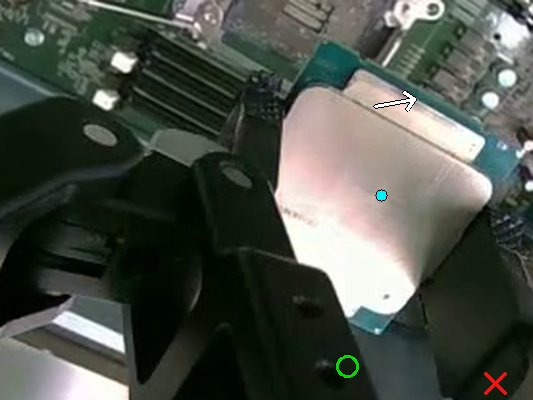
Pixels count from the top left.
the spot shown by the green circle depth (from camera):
3.1 in
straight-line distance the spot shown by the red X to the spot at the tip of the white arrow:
2.1 in
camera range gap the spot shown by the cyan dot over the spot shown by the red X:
1.0 in
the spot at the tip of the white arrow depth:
5.5 in
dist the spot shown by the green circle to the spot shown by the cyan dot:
2.8 in
